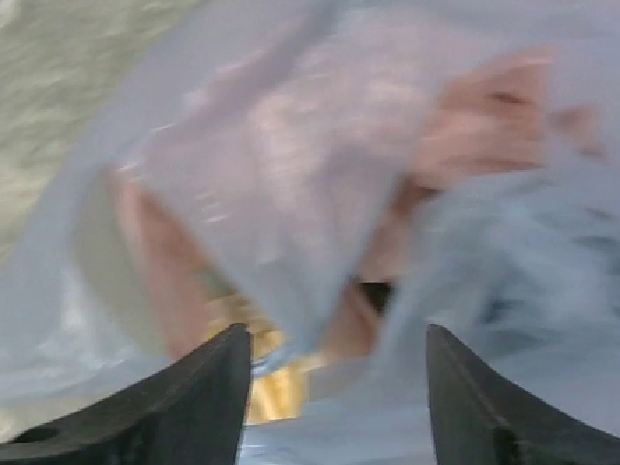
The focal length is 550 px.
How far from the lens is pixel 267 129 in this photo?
0.643ft

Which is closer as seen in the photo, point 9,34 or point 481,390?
point 481,390

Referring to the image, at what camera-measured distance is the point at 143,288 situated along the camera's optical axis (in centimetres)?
21.9

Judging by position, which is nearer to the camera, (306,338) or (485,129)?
(485,129)

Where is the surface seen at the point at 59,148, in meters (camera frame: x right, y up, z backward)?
(-0.190, 0.063, -0.438)

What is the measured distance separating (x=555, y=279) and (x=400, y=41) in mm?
96

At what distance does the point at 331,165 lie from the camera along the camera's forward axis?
195 millimetres

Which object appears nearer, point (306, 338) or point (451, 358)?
point (451, 358)

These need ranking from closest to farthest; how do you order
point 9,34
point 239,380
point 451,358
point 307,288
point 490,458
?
1. point 490,458
2. point 451,358
3. point 239,380
4. point 307,288
5. point 9,34

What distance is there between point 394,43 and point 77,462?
0.538 ft

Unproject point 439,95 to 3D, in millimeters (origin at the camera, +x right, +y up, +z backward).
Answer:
(44, 46, -184)

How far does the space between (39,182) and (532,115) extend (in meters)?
0.376

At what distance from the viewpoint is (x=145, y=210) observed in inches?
8.68

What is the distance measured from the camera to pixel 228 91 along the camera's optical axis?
0.658 feet

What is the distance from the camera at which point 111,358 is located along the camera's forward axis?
8.53 inches

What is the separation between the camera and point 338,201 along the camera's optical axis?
198mm

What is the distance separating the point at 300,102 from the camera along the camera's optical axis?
0.636 ft

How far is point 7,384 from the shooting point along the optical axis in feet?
0.787

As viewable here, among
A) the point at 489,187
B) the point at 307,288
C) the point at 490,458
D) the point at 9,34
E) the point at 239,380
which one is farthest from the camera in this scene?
the point at 9,34

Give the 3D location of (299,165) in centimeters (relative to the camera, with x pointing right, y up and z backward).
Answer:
(-0.3, 2.3, -19.6)

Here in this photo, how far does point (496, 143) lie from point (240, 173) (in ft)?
0.298

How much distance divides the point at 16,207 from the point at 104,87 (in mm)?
113

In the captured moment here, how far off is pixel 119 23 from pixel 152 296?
0.301 meters
